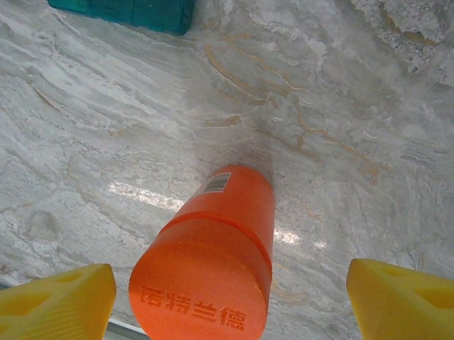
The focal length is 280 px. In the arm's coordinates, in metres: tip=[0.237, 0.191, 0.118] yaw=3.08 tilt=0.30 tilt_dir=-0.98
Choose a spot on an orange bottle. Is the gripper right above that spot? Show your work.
Orange bottle: pixel (201, 280)
Where the gripper would land: (231, 275)
Offset right in the picture: about -0.010 m
Offset up in the picture: about -0.001 m
Picture right, in the arm's axes = (cos(yaw), sin(yaw)) = (cos(3.08), sin(3.08)) = (-0.998, 0.062)
Picture up, in the arm's axes = (-sin(yaw), cos(yaw)) = (-0.062, -0.998)
Move = offset right * picture right + offset up * picture up = -0.010 * (-0.998, 0.062) + (-0.001) * (-0.062, -0.998) = (0.010, 0.000) m
Target = tip + move = (0.237, 0.191) + (0.010, 0.000) = (0.247, 0.191) m
Length of the move = sqrt(0.010^2 + 0.000^2) = 0.010 m
Lined up (within 0.02 m)? 0.010 < 0.02, so yes
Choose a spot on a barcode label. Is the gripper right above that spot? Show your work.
Barcode label: pixel (216, 184)
Where the gripper would land: (231, 275)
Offset right in the picture: about -0.018 m
Offset up in the picture: about 0.017 m
Picture right, in the arm's axes = (cos(yaw), sin(yaw)) = (cos(3.08), sin(3.08)) = (-0.998, 0.062)
Picture up, in the arm's axes = (-sin(yaw), cos(yaw)) = (-0.062, -0.998)
Move = offset right * picture right + offset up * picture up = -0.018 * (-0.998, 0.062) + 0.017 * (-0.062, -0.998) = (0.017, -0.018) m
Target = tip + move = (0.237, 0.191) + (0.017, -0.018) = (0.254, 0.173) m
Length of the move = sqrt(0.017^2 + (-0.018)^2) = 0.025 m
Lined up (within 0.02 m)? 0.025 >= 0.02, so no
